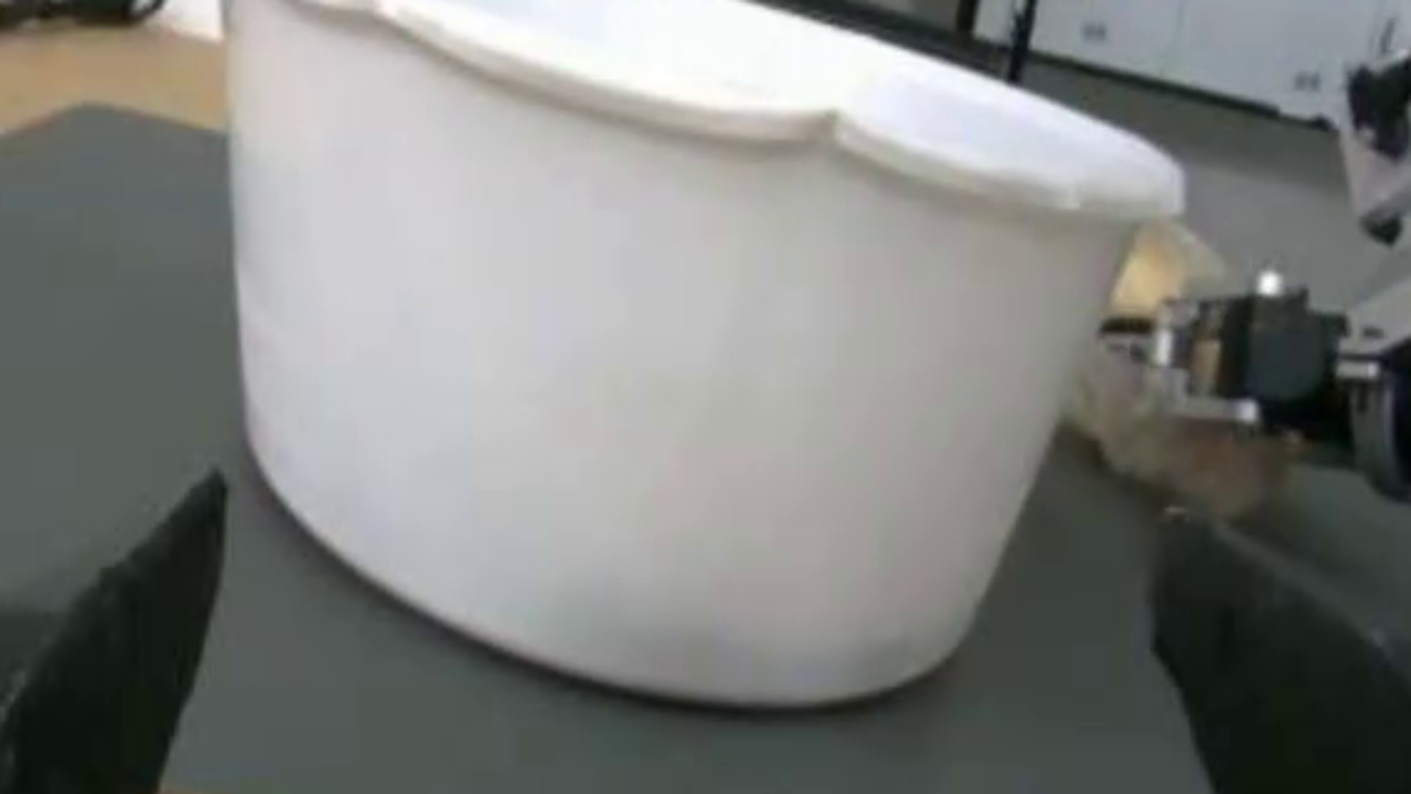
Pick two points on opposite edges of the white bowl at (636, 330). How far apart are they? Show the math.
Real size ≈ 17.4 cm
Edge pixels: (232, 211), (1043, 451)
Size in pixels = √((1043 - 232)² + (451 - 211)²) = 846 px
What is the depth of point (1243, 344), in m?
0.39
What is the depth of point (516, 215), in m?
0.20
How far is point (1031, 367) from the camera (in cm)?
23.9
